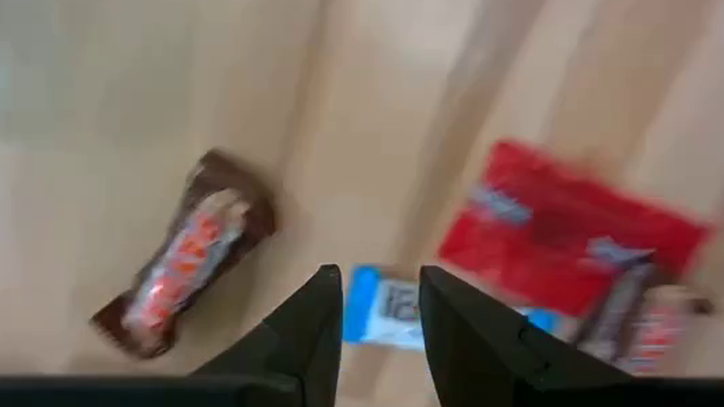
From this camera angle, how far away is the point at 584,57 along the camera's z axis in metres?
0.179

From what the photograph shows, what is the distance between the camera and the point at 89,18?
0.531 ft

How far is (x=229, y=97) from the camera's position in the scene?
6.85 inches

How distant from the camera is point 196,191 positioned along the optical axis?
17.3 cm

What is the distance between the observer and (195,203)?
0.562 feet

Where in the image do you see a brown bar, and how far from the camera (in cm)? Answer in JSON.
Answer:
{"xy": [184, 270], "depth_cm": 16.9}

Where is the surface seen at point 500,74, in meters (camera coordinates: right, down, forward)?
(0.055, -0.052, 0.179)

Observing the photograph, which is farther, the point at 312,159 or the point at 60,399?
the point at 312,159

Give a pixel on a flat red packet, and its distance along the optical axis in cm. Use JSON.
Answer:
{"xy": [569, 232], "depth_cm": 20.0}

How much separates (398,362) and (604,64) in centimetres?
15.9

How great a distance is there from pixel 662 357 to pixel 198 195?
0.759ft

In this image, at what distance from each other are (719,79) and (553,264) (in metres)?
0.099

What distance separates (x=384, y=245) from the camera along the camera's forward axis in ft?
0.646

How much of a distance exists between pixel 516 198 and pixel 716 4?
0.104m

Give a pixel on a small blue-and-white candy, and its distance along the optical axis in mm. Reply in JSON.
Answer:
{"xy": [381, 311], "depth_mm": 199}

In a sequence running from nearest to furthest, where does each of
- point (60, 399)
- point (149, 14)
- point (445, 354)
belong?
point (60, 399)
point (445, 354)
point (149, 14)

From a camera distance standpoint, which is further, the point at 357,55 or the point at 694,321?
the point at 694,321

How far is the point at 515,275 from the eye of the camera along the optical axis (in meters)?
0.205

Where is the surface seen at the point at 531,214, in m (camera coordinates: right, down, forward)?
(0.074, 0.005, 0.196)

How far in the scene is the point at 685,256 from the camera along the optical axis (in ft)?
0.683
